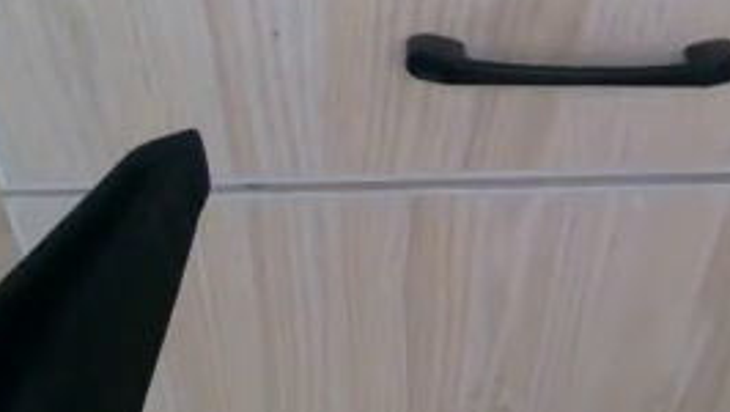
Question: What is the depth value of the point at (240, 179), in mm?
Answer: 396mm

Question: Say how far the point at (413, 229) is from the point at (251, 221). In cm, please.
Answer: 7.1cm

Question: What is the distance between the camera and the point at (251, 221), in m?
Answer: 0.413m

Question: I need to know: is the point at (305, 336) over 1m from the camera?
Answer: No

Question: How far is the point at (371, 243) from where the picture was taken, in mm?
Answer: 422mm

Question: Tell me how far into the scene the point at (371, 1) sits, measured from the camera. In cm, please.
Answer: 33.6cm

